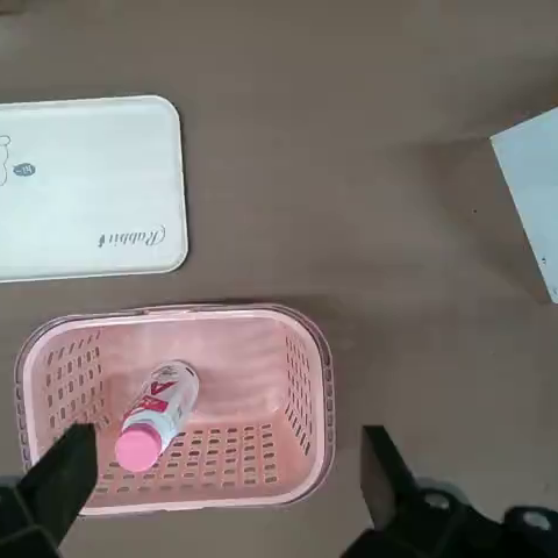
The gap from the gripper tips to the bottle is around 289 mm.
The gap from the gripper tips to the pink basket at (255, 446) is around 402 mm.
